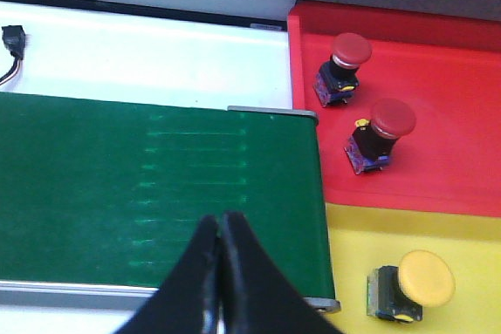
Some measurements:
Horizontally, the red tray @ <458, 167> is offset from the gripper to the right.
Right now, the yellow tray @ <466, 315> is thirty-three centimetres from the gripper tips.
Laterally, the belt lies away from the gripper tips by eight centimetres left.
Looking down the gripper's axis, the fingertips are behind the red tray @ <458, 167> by thirty centimetres.
